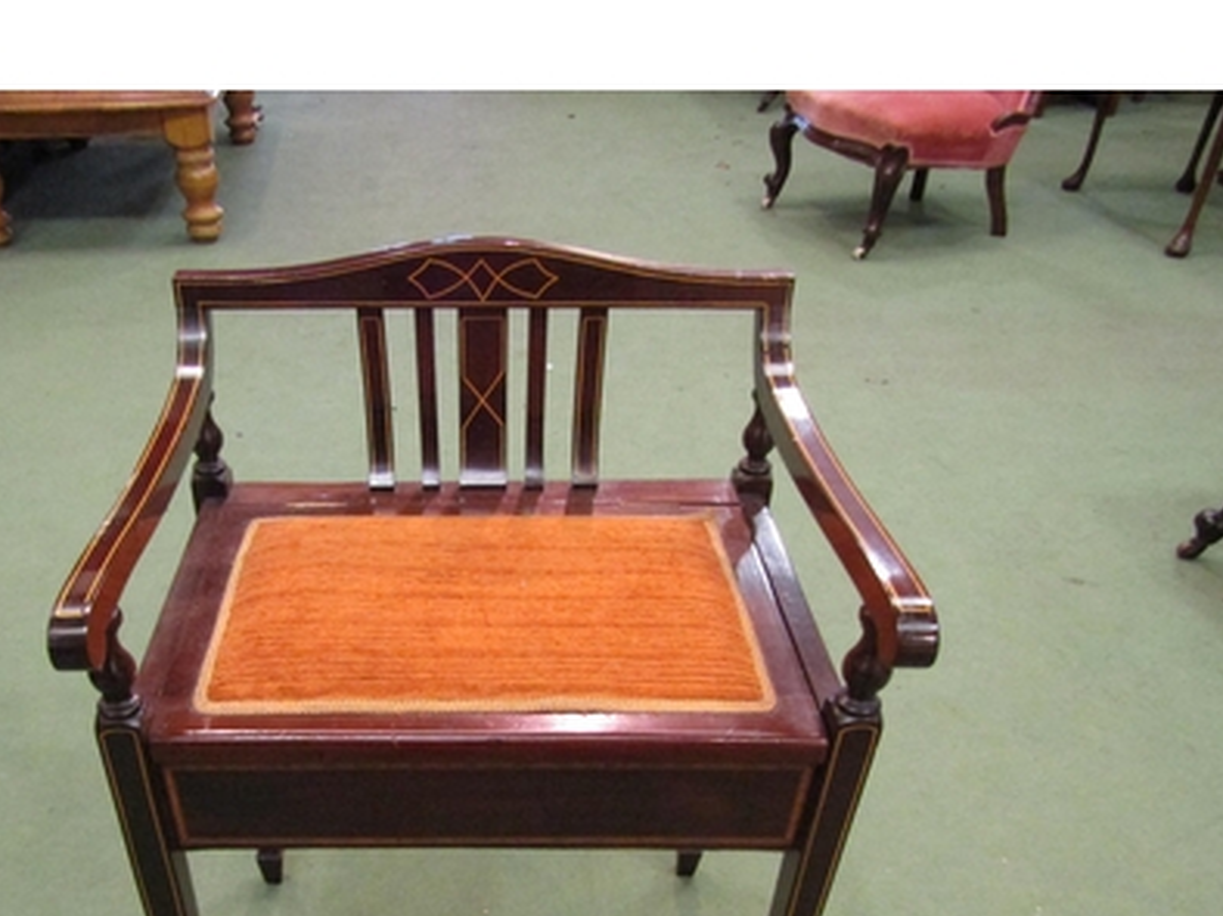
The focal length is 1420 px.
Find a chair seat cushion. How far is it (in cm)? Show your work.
Location: (482, 616)
Endpoints: (221, 616), (749, 622)
Span in pixels = √((749 - 221)² + (622 - 616)²) = 528 px
Real span ≈ 41.3 cm
Depth = focal length · real span / span in pixels = 1420 · 41.3 / 528 = 111.1 cm
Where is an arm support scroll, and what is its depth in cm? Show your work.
Location: (135, 516)
Endpoints: (69, 669), (206, 324)
Span in pixels = √((206 - 69)² + (669 - 324)²) = 371 px
Real span ≈ 26.4 cm
Depth = focal length · real span / span in pixels = 1420 · 26.4 / 371 = 101.0 cm
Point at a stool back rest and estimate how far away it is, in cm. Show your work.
Location: (482, 340)
Endpoints: (184, 340), (780, 333)
Span in pixels = √((780 - 184)² + (340 - 333)²) = 596 px
Real span ≈ 50.5 cm
Depth = focal length · real span / span in pixels = 1420 · 50.5 / 596 = 120.3 cm
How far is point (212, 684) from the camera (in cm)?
105.8
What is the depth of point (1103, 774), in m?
1.65
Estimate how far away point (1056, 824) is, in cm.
158.6
